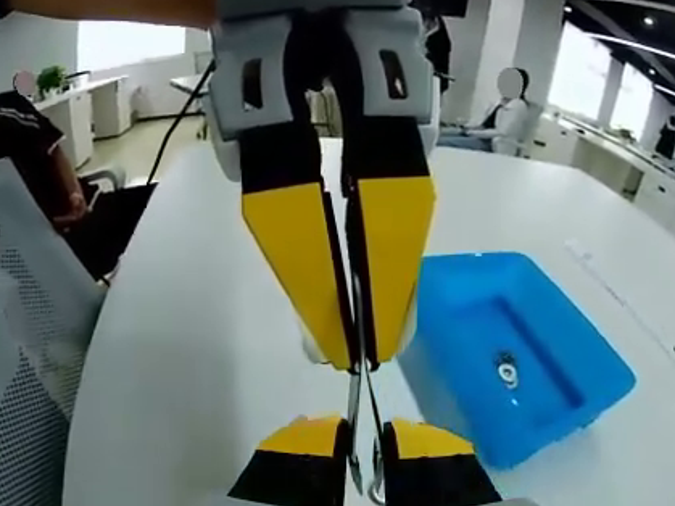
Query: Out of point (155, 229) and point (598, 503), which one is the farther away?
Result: Point (155, 229).
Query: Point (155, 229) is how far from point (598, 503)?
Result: 48.9 centimetres.
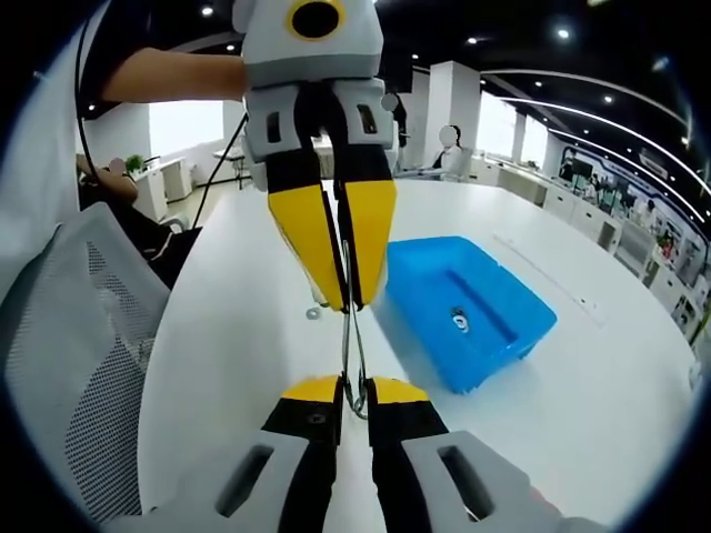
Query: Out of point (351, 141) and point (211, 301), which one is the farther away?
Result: Point (211, 301).
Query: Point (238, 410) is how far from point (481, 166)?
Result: 358.4 centimetres.
